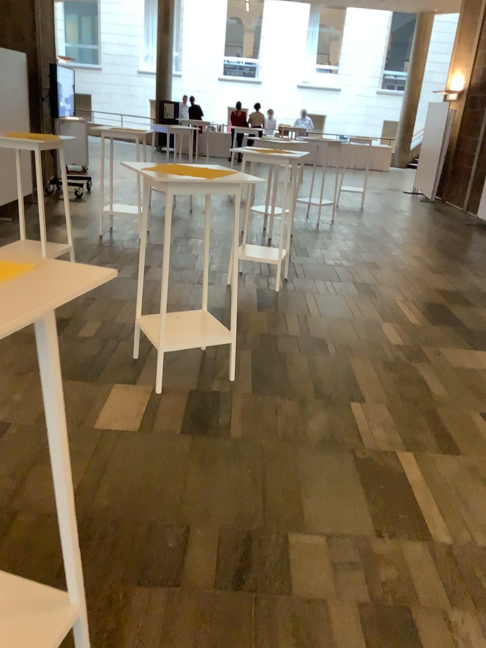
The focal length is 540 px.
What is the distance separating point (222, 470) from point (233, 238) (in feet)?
4.25

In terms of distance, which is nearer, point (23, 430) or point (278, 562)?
point (278, 562)

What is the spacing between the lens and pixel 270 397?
3082 mm

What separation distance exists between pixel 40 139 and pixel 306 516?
339 centimetres

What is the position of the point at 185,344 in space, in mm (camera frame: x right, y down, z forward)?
(-321, 120, 2920)

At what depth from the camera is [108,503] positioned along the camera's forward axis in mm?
2176

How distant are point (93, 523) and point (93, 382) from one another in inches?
46.3

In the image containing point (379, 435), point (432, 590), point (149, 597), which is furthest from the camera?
point (379, 435)

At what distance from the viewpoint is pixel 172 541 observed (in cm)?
202

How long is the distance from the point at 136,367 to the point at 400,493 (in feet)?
5.57

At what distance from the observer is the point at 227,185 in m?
2.69

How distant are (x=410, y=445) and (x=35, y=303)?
7.45ft

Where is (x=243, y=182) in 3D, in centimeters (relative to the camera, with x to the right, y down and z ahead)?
(-1, -69, 267)

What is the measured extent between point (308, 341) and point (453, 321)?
1430 millimetres

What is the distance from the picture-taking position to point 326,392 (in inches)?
126

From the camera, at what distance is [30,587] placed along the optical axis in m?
1.44

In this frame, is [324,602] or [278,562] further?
[278,562]

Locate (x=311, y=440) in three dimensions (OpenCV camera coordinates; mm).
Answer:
(339, 596, 2713)

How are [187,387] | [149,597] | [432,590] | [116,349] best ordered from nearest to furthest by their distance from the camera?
[149,597], [432,590], [187,387], [116,349]

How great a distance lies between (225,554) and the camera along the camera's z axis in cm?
198

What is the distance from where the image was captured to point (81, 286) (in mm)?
1051

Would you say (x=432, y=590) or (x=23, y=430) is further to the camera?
(x=23, y=430)

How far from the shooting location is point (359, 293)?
4.95m
